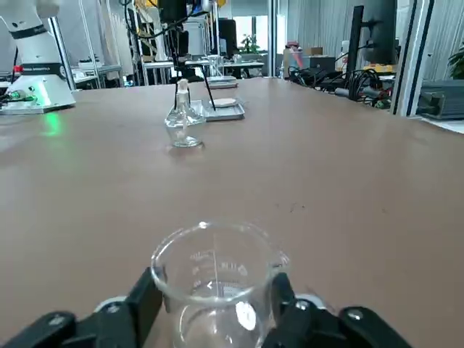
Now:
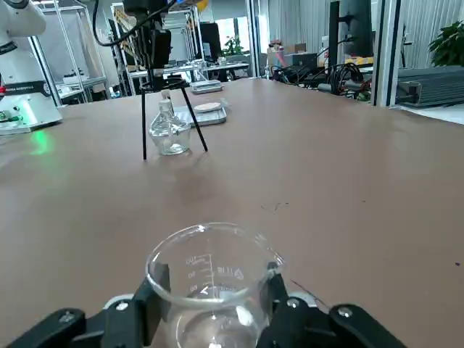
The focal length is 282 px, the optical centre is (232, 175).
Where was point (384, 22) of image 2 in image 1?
[412, 31]
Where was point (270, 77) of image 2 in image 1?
[286, 78]
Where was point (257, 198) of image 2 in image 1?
[272, 198]
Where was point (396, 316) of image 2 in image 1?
[422, 338]
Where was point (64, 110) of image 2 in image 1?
[78, 94]
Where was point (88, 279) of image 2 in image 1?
[95, 267]
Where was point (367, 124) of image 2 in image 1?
[387, 132]
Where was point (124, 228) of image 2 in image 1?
[134, 217]
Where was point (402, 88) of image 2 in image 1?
[424, 98]
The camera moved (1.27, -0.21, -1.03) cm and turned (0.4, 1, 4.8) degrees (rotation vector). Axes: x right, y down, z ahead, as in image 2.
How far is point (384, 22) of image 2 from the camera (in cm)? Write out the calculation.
Same point in image 1: (412, 31)
Lens distortion: small
With the camera's turn undone = (412, 31) rotated by (-0.4, -1, -4.8) degrees = (392, 21)
Disparity in x = 392 - 384 = 8 px, too small to triangulate
Depth ≈ 59.1 cm
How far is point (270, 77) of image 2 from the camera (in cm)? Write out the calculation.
Same point in image 1: (286, 78)
Lens distortion: small
With the camera's turn undone = (286, 78) rotated by (-0.4, -1, -4.8) degrees = (273, 77)
Disparity in x = 273 - 270 = 3 px, too small to triangulate
Depth ≈ 165.8 cm
